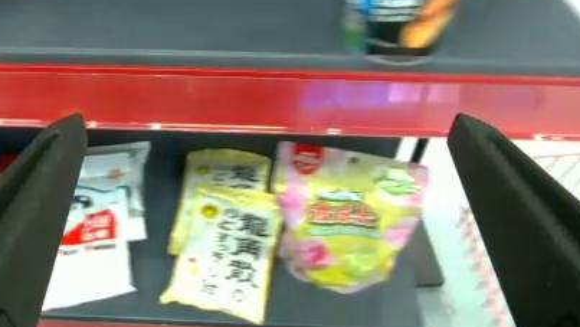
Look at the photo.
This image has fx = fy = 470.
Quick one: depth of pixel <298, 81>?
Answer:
28.8 cm
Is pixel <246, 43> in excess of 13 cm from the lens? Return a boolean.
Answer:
True
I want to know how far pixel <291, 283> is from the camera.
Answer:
63.9 cm
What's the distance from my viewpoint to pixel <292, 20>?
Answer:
31.6 cm
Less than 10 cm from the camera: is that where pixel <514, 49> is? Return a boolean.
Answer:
False
